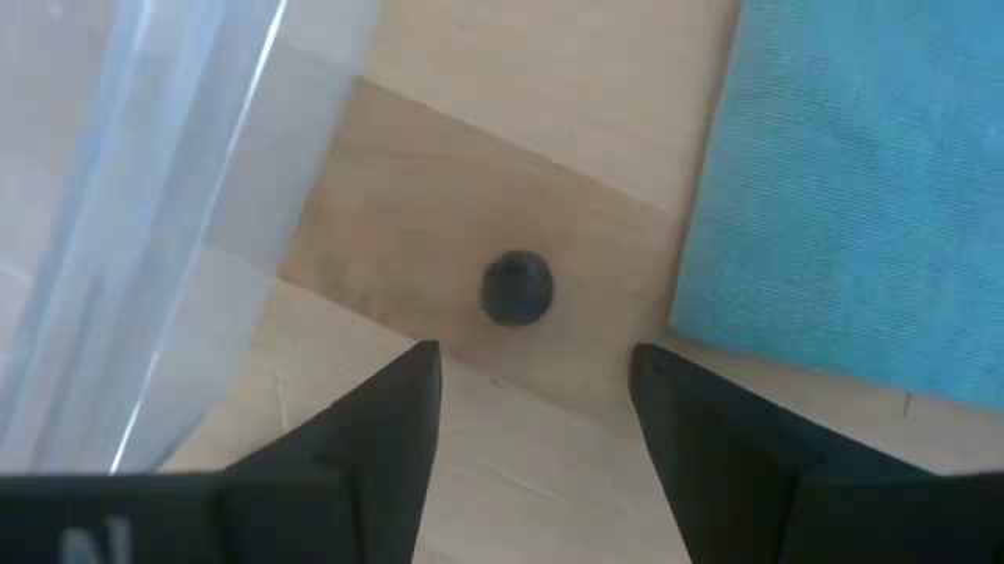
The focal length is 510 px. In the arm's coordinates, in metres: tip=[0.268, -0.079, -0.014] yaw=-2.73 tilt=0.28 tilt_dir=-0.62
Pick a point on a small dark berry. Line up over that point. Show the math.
Small dark berry: at (516, 290)
Going straight down, the gripper lands at: (548, 366)
Gap right in the image ≈ -0.006 m
Gap up in the image ≈ 0.017 m
Image right, in the arm's axes = (cos(yaw), sin(yaw)) = (cos(-2.73), sin(-2.73)) = (-0.916, -0.400)
Image up, in the arm's axes = (-sin(yaw), cos(yaw)) = (0.400, -0.916)
Move = gap right × image right + gap up × image up = -0.006 × (-0.916, -0.400) + 0.017 × (0.400, -0.916) = (0.012, -0.013) m
Goal = tip + move = (0.268, -0.079) + (0.012, -0.013) = (0.280, -0.092) m
Length of the move = √(0.012² + (-0.013)²) = 0.018 m
Lined up already (within 0.02 m)? 0.018 < 0.02, so yes
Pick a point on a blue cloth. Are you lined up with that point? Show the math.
Blue cloth: at (855, 174)
Going straight down, the gripper lands at: (548, 366)
Gap right in the image ≈ 0.055 m
Gap up in the image ≈ 0.039 m
Image right, in the arm's axes = (cos(yaw), sin(yaw)) = (cos(-2.73), sin(-2.73)) = (-0.916, -0.400)
Image up, in the arm's axes = (-sin(yaw), cos(yaw)) = (0.400, -0.916)
Move = gap right × image right + gap up × image up = 0.055 × (-0.916, -0.400) + 0.039 × (0.400, -0.916) = (-0.035, -0.058) m
Goal = tip + move = (0.268, -0.079) + (-0.035, -0.058) = (0.233, -0.137) m
Length of the move = √((-0.035)² + (-0.058)²) = 0.068 m
Lined up (within 0.02 m)? 0.068 ≥ 0.02, so no
